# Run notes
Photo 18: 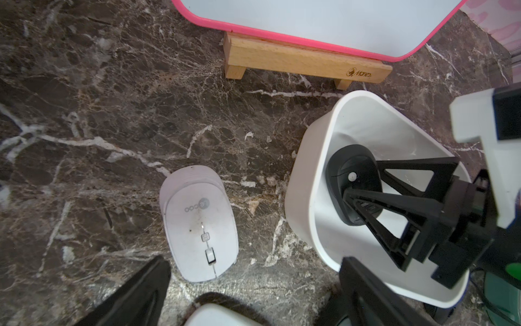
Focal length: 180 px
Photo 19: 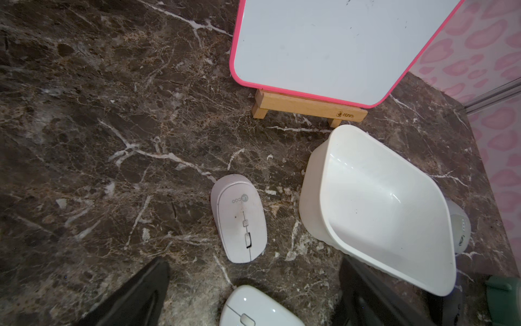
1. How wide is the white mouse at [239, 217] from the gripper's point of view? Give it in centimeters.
About 5.8 cm.
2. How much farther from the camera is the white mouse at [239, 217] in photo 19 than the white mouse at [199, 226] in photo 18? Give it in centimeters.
5.5 cm.
